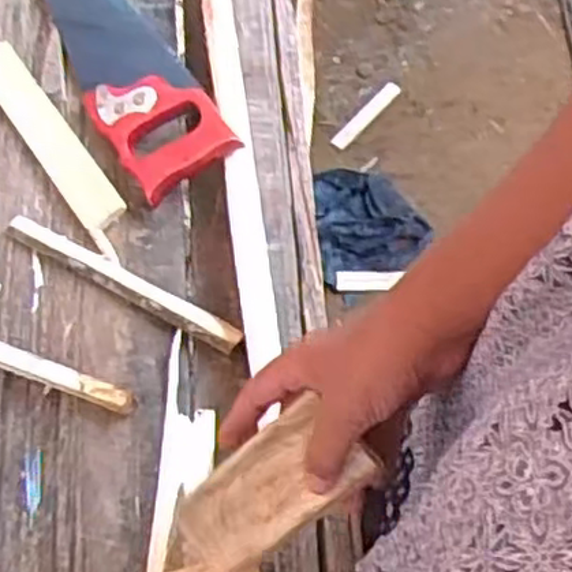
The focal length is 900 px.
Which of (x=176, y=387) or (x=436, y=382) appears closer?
(x=436, y=382)

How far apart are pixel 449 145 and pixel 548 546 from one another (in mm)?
1272

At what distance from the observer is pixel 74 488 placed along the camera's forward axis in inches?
24.76

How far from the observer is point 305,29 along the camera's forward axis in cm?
168.0

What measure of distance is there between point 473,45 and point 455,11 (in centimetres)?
8.4

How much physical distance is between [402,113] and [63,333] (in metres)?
0.997

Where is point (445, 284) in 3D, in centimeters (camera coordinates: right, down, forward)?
(7.9, -0.1, 44.6)

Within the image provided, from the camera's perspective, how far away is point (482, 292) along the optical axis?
441mm

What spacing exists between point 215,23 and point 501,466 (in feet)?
2.097

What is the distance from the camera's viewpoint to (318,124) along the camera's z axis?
1.613 metres

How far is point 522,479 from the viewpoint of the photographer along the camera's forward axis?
287mm

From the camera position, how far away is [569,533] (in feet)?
0.869

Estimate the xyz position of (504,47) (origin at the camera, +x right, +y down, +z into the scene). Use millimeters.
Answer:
(393, -430, 1639)

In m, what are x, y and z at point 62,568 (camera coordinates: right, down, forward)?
(-0.152, 0.192, 0.602)

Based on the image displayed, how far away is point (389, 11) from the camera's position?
1685mm

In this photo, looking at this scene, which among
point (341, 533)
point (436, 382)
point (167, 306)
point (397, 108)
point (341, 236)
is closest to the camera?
point (436, 382)

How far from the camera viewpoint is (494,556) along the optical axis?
292 mm

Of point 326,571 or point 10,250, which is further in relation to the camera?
point 10,250

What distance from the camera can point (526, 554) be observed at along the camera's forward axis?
0.278 meters

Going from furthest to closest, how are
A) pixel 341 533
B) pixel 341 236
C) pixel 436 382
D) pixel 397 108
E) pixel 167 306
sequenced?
pixel 397 108 → pixel 341 236 → pixel 167 306 → pixel 341 533 → pixel 436 382

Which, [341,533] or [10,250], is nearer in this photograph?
[341,533]

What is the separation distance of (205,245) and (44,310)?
0.456ft

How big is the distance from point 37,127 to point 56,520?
349mm
